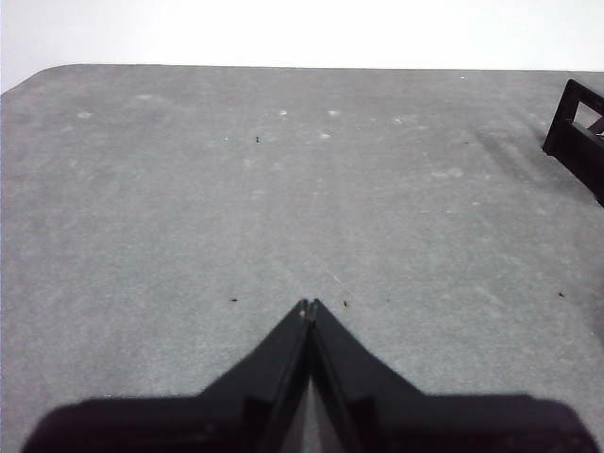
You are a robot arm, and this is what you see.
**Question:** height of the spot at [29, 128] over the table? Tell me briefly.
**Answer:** It's 0.0 cm up.

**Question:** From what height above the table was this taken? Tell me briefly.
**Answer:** It's 20.8 cm up.

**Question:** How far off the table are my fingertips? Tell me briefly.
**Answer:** The drop is 10.7 cm.

